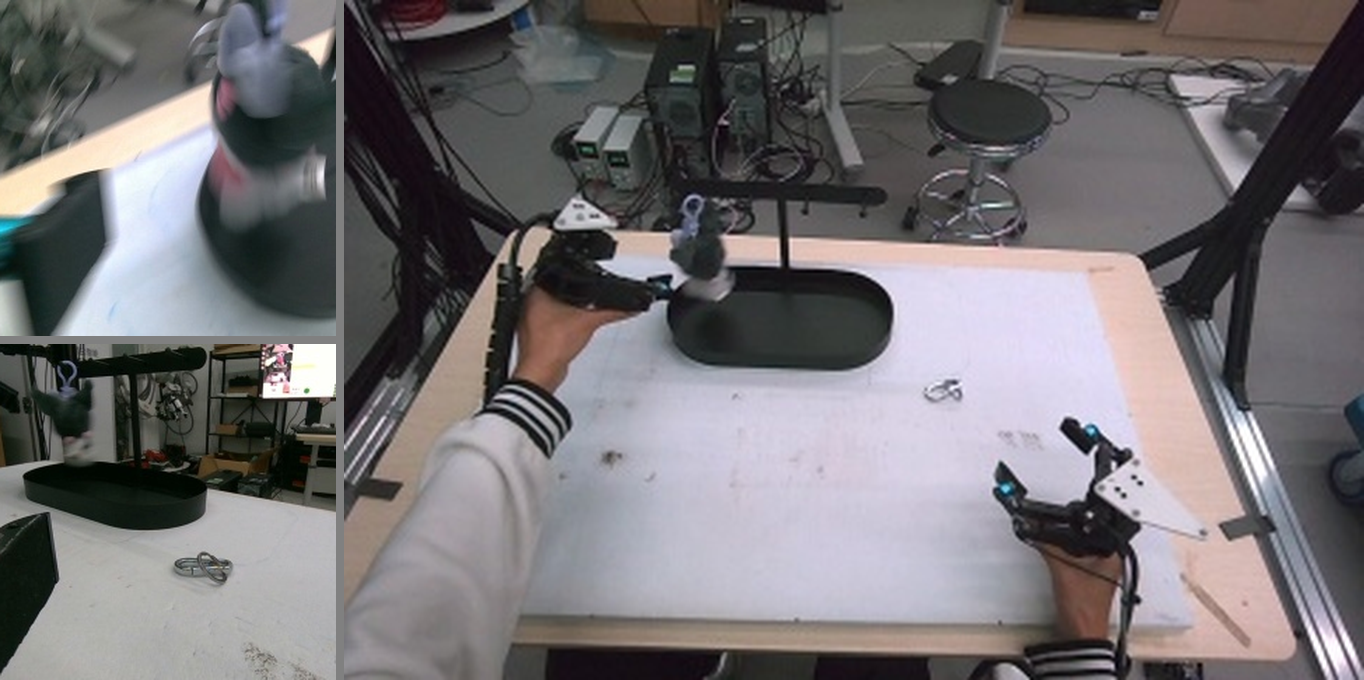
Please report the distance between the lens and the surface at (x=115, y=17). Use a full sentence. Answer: The z-distance from the camera to the surface at (x=115, y=17) is 190.1 centimeters.
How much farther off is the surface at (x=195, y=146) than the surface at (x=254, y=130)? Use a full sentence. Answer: The surface at (x=195, y=146) sits deeper in the scene than the surface at (x=254, y=130), by 13.4 centimeters.
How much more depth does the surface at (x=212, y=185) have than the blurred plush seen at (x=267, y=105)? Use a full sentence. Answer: Relative to the camera, the surface at (x=212, y=185) is deeper than the blurred plush seen at (x=267, y=105) by 8.0 centimeters.
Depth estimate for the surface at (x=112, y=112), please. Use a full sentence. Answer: Along the camera's viewing axis, the surface at (x=112, y=112) is 137.3 centimeters out.
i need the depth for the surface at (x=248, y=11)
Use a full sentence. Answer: Along the camera's viewing axis, the surface at (x=248, y=11) is 13.6 centimeters out.
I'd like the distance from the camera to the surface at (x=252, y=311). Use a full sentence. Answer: The camera sees the surface at (x=252, y=311) at a depth of 19.5 centimeters.
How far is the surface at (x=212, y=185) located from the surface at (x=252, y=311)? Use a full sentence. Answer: The direct distance between the surface at (x=212, y=185) and the surface at (x=252, y=311) works out to 8.7 centimeters.
